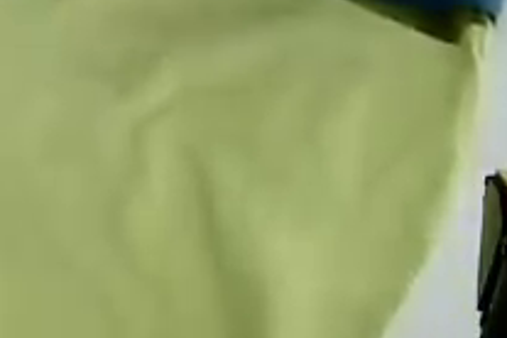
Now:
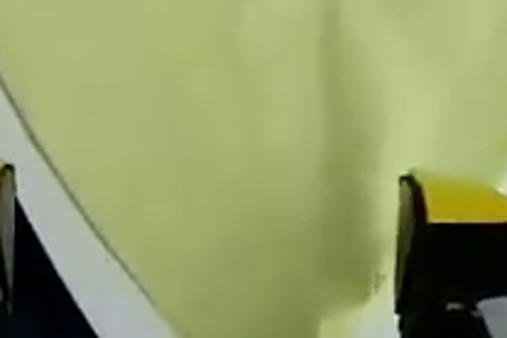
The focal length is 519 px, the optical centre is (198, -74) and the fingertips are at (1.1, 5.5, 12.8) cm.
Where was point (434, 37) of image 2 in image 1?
[306, 199]
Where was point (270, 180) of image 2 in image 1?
out of view
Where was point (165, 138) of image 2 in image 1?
out of view
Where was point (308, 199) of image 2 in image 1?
out of view
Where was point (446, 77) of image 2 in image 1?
[324, 232]
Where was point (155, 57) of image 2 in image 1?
[64, 273]
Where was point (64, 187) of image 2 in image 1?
out of view
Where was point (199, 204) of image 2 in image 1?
out of view
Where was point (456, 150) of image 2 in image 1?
[345, 298]
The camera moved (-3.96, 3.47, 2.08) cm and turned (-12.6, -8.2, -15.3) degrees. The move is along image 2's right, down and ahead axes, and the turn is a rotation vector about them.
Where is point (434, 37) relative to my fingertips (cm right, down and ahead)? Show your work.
Match in image 1: (306, 199)
Lens distortion: too large to triangulate
Estimated depth ≈ 16.4 cm
Right of the camera ≈ 8.2 cm
Down from the camera ≈ 3.9 cm
Offset = (right, down, depth) - fingertips = (8.2, 3.9, 16.4) - (1.1, 5.5, 12.8) = (7.1, -1.6, 3.6) cm
If I closed now, would that point be between the fingertips? no
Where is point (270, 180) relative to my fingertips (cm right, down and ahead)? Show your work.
Match in image 1: out of view, so can't triangulate
Estimated depth ≈ 14.0 cm
Right of the camera ≈ 2.2 cm
Down from the camera ≈ 7.5 cm
Offset = (right, down, depth) - fingertips = (2.2, 7.5, 14.0) - (1.1, 5.5, 12.8) = (1.1, 2.0, 1.2) cm
If I closed now, would that point be between the fingertips? no
